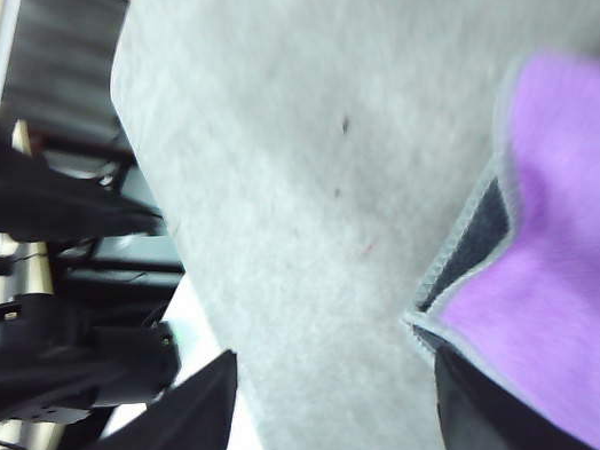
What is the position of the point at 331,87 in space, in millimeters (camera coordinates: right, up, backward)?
(19, 81, -307)

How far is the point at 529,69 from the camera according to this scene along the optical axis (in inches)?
6.82

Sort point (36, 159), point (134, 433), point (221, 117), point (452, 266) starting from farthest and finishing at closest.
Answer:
point (221, 117), point (36, 159), point (452, 266), point (134, 433)

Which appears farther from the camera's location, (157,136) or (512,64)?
(157,136)

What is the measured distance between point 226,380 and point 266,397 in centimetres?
21.7

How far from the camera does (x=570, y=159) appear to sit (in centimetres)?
16.0

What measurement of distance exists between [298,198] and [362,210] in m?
0.057

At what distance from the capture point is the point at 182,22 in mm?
497

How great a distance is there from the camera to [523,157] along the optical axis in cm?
17.4

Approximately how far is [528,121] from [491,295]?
6.3 cm

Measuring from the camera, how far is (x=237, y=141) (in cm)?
38.5

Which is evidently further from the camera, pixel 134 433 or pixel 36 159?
pixel 36 159

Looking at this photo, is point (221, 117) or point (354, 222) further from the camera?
point (221, 117)

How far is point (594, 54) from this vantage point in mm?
188

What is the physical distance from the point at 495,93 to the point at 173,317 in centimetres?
30.7

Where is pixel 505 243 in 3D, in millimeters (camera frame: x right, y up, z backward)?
(75, -7, -186)

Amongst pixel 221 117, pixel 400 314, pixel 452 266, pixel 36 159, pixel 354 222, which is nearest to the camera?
pixel 452 266

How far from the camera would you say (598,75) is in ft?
0.509

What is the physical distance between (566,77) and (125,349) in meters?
0.329

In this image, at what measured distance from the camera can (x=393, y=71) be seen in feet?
0.882

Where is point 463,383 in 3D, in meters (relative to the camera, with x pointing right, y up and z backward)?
(0.033, -0.032, -0.102)

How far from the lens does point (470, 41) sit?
0.765 feet

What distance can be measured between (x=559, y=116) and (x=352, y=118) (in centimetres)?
14.0
